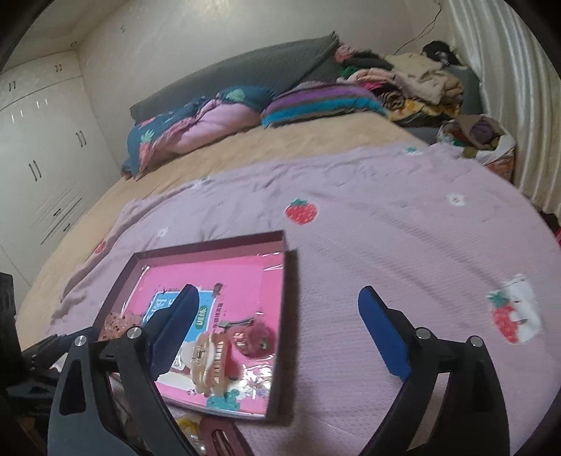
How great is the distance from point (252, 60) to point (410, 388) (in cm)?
209.2

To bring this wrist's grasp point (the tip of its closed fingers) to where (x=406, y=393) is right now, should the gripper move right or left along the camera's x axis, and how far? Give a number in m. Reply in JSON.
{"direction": "right", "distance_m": 0.036}

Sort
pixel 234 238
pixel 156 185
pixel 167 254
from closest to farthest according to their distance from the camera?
pixel 234 238, pixel 167 254, pixel 156 185

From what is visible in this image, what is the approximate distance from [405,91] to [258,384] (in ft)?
5.412

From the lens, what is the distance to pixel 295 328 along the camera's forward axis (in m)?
0.206

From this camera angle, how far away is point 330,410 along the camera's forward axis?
0.131 m

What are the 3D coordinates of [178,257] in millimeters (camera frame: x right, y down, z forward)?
(-169, 45, 337)

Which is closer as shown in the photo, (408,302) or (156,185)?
(408,302)

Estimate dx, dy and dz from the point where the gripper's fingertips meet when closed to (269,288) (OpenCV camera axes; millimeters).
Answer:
(-13, 35, 133)

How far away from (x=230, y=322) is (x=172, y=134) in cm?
118.5

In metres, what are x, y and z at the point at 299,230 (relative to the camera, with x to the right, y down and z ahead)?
(0.032, 0.001, 0.323)

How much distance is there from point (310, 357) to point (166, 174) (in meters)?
1.023

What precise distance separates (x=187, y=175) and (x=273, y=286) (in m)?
0.676

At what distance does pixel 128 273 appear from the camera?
32.4cm

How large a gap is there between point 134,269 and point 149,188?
653 millimetres

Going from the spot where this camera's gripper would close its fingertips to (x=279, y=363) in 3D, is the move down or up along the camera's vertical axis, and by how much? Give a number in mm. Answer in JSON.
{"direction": "down", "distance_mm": 80}

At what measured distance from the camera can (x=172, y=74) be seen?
1565 millimetres

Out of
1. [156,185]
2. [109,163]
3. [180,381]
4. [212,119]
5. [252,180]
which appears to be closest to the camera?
[180,381]

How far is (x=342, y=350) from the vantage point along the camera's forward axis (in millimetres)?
173

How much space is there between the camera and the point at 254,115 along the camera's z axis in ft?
3.580

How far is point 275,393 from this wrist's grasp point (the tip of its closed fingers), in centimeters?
10.0

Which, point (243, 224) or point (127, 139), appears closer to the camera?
point (243, 224)

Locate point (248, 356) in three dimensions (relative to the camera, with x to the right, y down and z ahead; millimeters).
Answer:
(-31, 130, 193)

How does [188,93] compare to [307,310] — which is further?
[188,93]

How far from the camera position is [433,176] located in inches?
13.18

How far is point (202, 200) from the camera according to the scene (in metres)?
0.500

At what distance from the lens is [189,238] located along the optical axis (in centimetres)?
38.6
